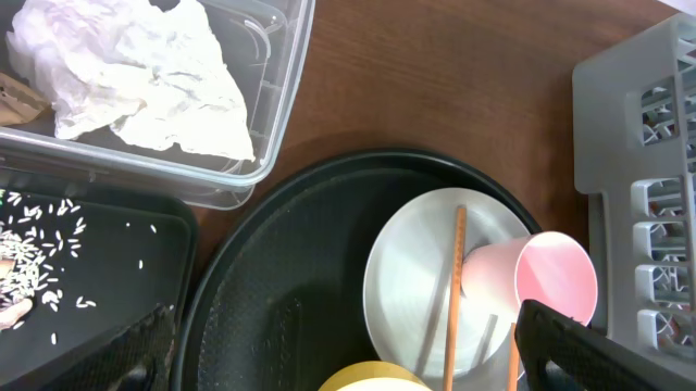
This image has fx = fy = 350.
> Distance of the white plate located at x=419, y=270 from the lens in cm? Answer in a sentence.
Looking through the camera, the white plate located at x=419, y=270 is about 32.4 cm away.
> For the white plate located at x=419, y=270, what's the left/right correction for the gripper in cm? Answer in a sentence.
In the left-right direction, the white plate located at x=419, y=270 is displaced from the claw by 6.5 cm right.
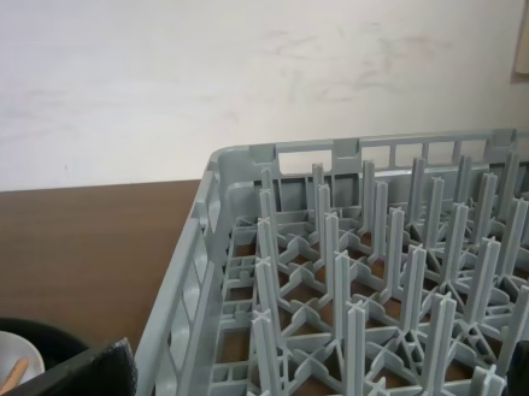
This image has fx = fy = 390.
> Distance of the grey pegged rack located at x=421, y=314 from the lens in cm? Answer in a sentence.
Looking through the camera, the grey pegged rack located at x=421, y=314 is about 32.3 cm away.
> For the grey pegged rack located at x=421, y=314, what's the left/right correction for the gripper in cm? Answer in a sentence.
In the left-right direction, the grey pegged rack located at x=421, y=314 is displaced from the claw by 8.3 cm right.
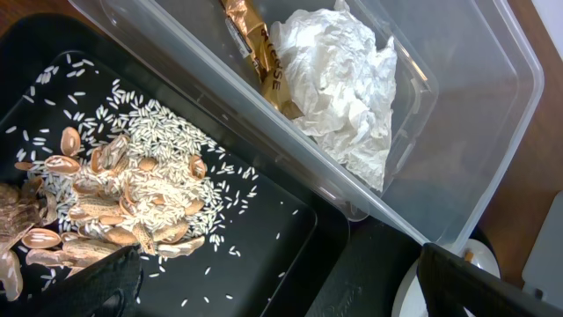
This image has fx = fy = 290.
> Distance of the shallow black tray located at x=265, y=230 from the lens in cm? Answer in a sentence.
Looking through the camera, the shallow black tray located at x=265, y=230 is about 26.5 cm away.
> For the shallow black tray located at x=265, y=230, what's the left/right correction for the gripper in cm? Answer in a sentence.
In the left-right direction, the shallow black tray located at x=265, y=230 is displaced from the claw by 1.5 cm left.
